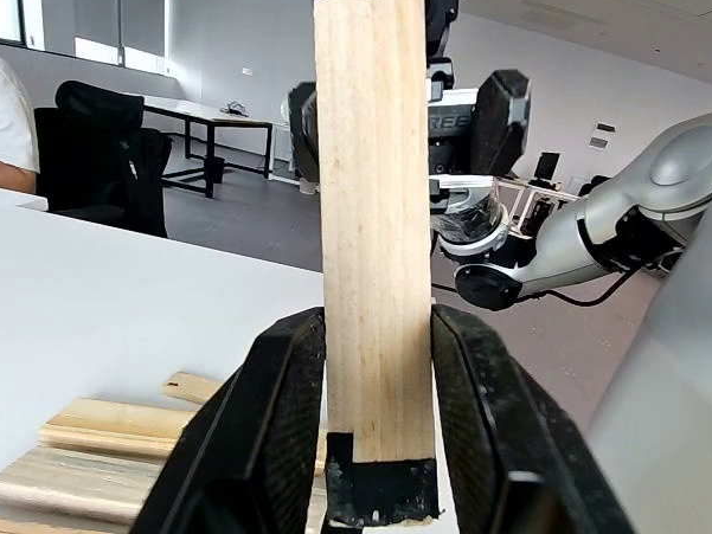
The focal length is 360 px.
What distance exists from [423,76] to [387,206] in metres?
0.04

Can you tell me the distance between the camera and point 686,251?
7.20 inches

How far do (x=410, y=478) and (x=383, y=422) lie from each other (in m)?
0.02

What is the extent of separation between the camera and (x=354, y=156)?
95 millimetres

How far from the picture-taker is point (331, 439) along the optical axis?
0.09 meters

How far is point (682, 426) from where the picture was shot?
14.9cm

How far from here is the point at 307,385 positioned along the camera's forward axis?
0.08m

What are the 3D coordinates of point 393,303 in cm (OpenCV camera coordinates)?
(1.0, 1.0, 9.2)

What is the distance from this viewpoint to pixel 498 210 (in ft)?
1.07

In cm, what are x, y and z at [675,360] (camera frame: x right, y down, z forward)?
(14.9, 4.4, 16.0)

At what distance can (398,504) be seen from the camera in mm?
85

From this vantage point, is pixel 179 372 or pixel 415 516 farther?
pixel 179 372

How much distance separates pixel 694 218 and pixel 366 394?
293 mm

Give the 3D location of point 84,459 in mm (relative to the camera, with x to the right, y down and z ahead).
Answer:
(-185, 132, 241)

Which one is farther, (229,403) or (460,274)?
(460,274)

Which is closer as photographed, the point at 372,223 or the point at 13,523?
the point at 372,223

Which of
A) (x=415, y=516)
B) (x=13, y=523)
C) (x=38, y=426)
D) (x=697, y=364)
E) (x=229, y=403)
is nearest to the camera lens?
(x=229, y=403)

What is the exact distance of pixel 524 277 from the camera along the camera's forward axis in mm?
349

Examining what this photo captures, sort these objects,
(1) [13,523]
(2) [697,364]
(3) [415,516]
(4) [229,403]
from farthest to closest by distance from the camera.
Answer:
1. (1) [13,523]
2. (2) [697,364]
3. (3) [415,516]
4. (4) [229,403]

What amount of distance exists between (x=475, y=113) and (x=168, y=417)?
1.009ft

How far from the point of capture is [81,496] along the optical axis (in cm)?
21.7

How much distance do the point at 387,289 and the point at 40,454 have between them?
0.29m
